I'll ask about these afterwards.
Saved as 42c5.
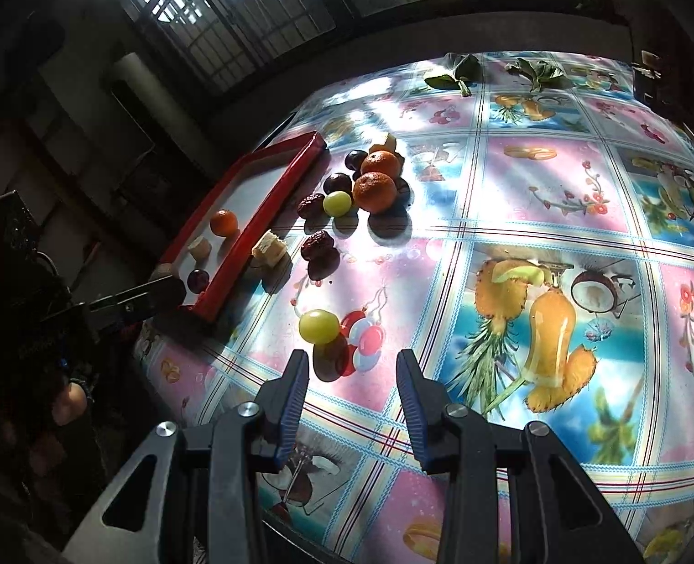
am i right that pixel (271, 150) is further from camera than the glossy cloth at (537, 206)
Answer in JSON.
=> {"result": true}
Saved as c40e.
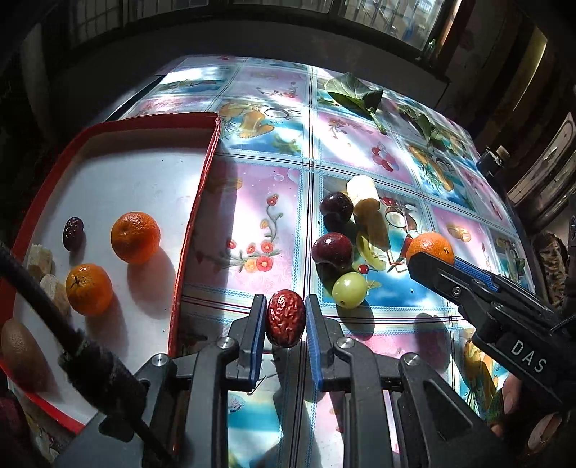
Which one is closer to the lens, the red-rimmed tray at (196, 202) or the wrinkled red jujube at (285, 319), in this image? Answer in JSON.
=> {"result": "wrinkled red jujube"}
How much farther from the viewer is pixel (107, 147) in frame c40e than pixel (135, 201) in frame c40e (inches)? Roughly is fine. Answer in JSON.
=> {"result_in": 1}
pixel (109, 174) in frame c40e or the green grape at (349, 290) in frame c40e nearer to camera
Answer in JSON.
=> {"result": "green grape at (349, 290) in frame c40e"}
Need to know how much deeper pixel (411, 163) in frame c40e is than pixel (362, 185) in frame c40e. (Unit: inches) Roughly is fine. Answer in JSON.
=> {"result_in": 3}
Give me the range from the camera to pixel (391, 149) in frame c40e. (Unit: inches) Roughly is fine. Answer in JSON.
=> {"result_in": 11}
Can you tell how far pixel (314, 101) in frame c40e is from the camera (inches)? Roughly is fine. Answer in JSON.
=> {"result_in": 12}
